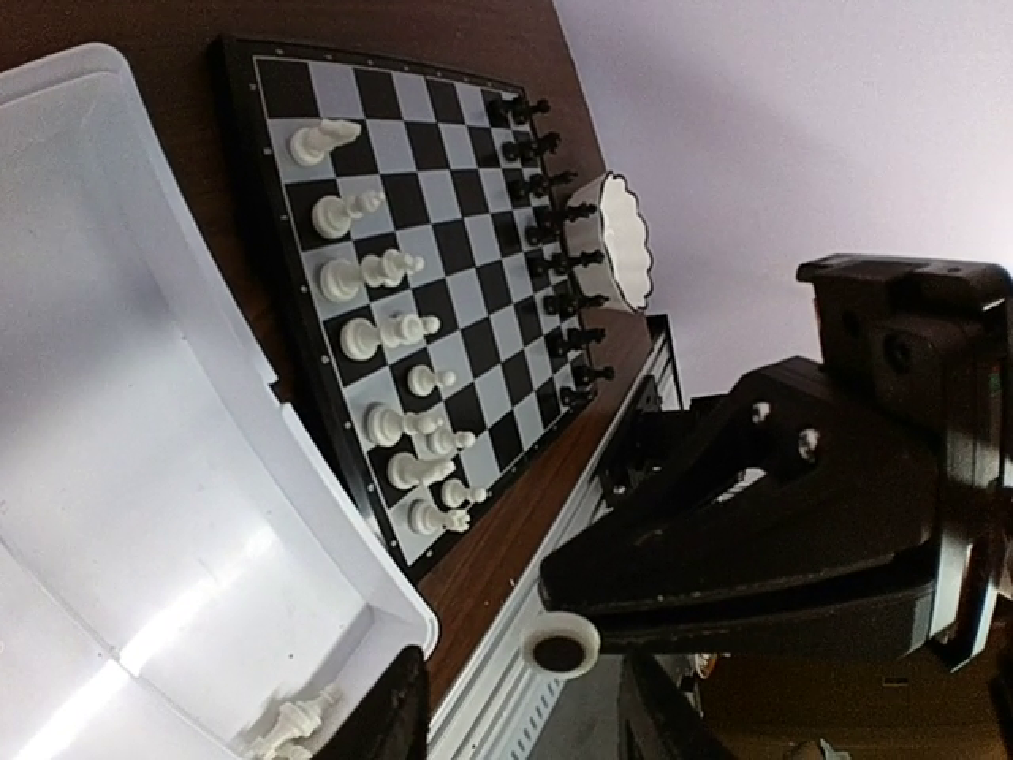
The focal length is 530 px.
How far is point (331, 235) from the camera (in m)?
0.219
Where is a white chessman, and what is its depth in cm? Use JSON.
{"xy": [311, 143], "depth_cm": 20.2}
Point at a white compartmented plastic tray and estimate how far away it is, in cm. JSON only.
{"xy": [195, 577], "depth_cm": 17.0}
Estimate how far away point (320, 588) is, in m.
0.221
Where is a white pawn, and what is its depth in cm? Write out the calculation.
Pixel: (455, 499)
Edges: (442, 495), (482, 487)
Apparent span = sqrt((482 - 442)^2 + (495 - 487)^2) = 41 px
Real span: about 2.2 cm
Depth = focal length * real span / apparent span = 530 * 2.2 / 41 = 28.4 cm
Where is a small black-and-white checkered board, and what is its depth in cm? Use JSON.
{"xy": [428, 149], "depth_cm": 28.7}
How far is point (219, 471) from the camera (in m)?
0.185
